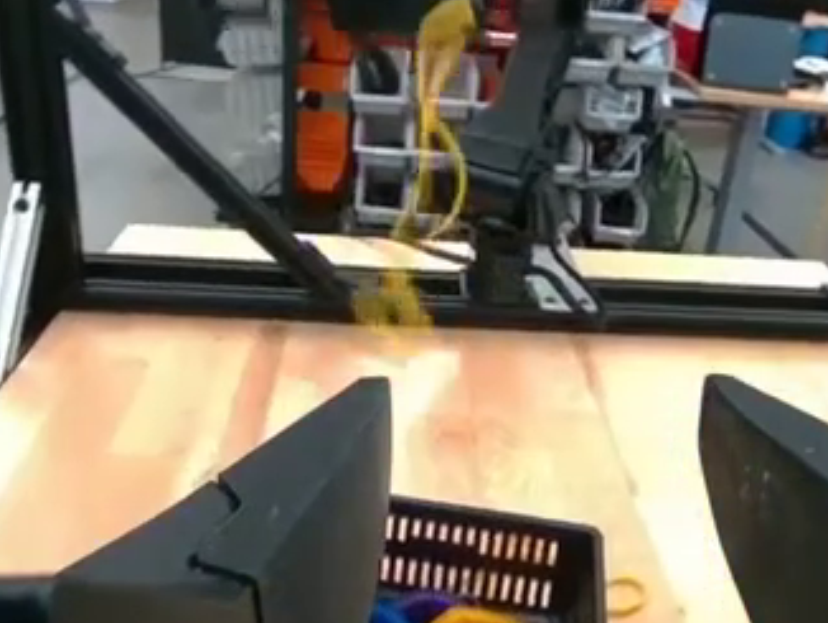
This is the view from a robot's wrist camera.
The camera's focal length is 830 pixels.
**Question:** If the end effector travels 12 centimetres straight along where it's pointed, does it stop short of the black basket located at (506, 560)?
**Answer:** yep

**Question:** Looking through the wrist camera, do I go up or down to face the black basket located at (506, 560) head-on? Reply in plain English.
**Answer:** In image space, the end effector points at the black basket located at (506, 560) after moving down.

